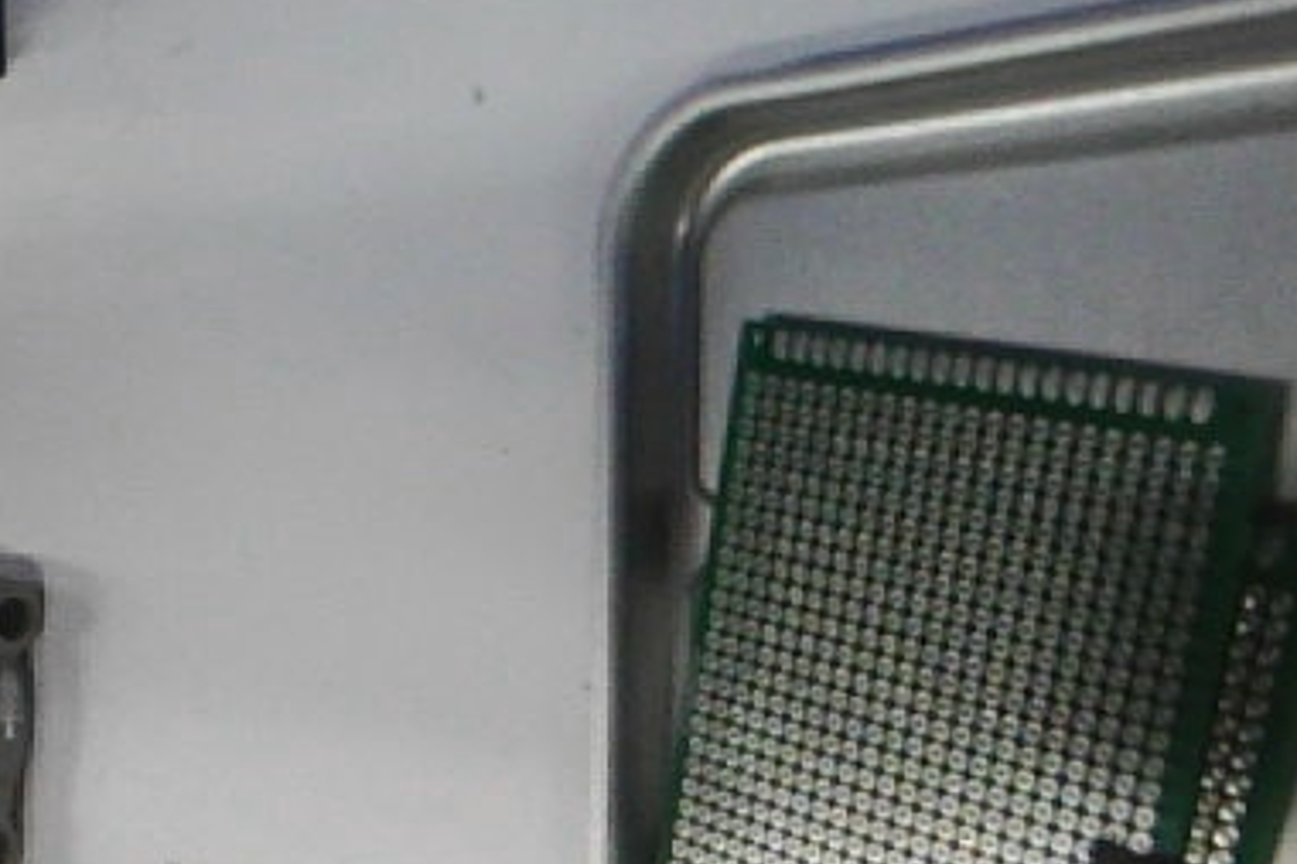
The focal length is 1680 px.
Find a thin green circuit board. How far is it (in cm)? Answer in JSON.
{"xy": [1008, 630], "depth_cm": 17.9}
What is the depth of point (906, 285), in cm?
18.7
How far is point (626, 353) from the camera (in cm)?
20.3
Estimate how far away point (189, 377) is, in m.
0.268
